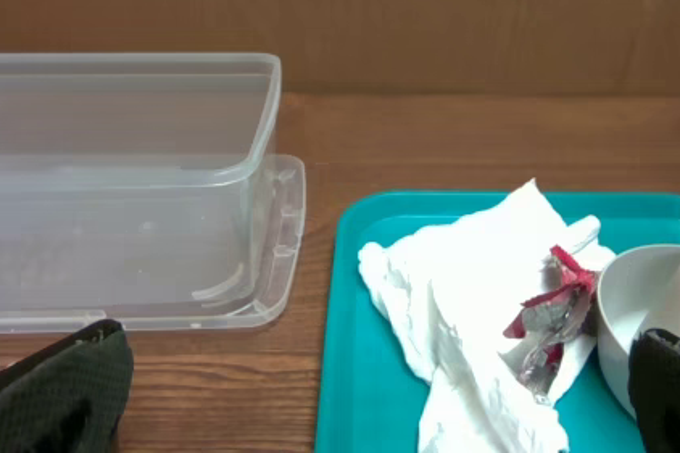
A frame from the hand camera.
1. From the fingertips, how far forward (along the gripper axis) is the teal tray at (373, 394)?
0.118 metres
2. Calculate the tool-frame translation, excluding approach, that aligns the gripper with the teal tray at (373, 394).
left by 0.006 metres; down by 0.151 metres
